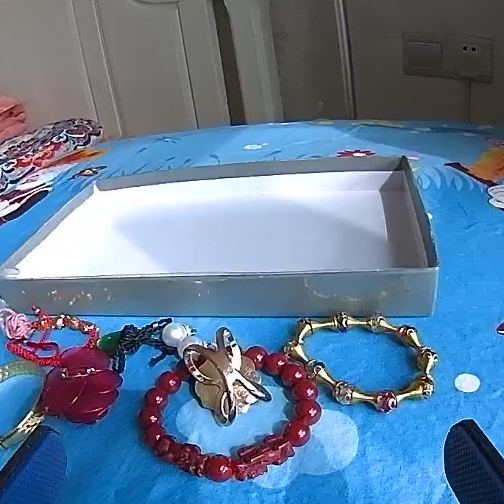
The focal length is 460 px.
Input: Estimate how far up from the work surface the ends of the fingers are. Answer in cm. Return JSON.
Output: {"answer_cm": 5.8}
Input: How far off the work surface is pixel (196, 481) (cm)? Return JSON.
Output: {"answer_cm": 0.0}
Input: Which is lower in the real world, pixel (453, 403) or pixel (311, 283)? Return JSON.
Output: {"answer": "pixel (453, 403)"}
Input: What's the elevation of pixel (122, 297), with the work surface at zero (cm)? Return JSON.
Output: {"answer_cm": 1.8}
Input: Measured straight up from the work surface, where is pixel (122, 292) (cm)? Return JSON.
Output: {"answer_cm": 2.1}
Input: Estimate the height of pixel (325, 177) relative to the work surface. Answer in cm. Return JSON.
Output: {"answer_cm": 1.7}
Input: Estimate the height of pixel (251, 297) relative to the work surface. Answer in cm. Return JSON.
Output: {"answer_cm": 1.7}
